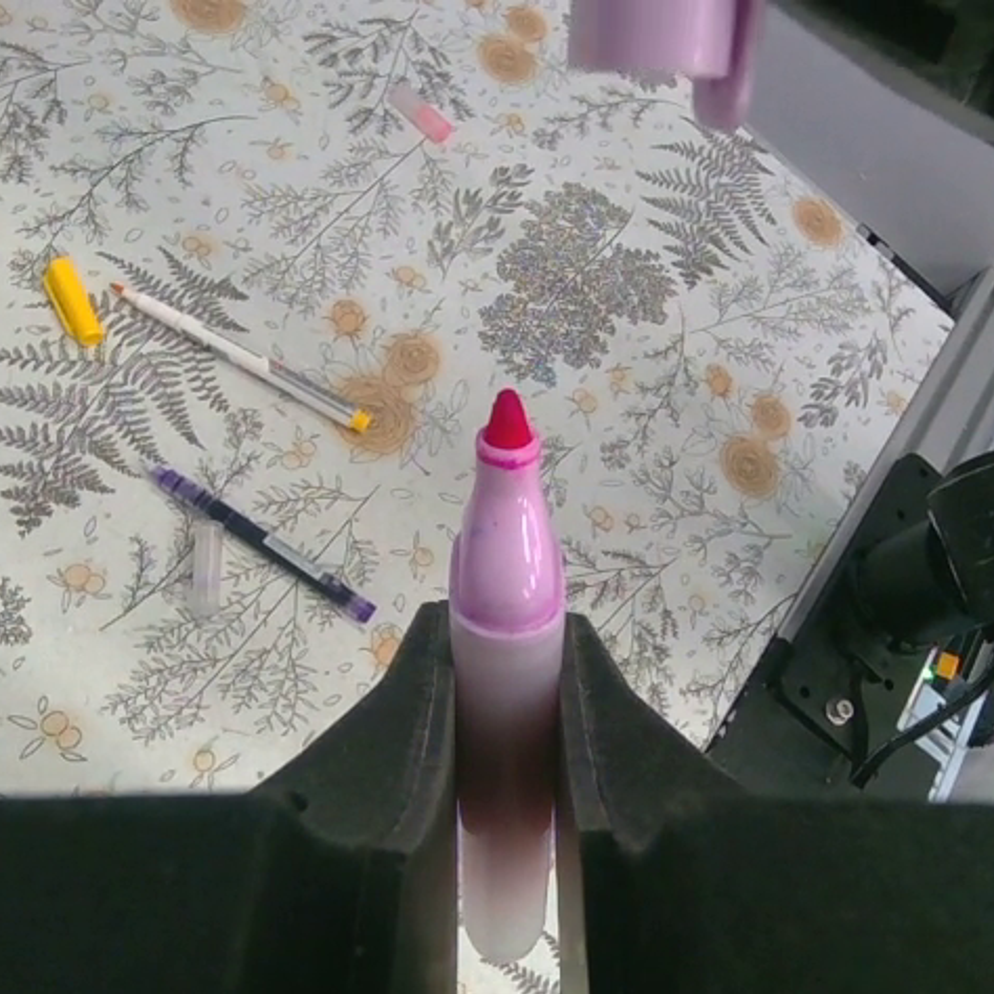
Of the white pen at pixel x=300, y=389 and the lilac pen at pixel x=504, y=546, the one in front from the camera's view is the lilac pen.
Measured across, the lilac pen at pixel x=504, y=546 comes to 1.3cm.
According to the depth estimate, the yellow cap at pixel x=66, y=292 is 40.6cm from the camera.
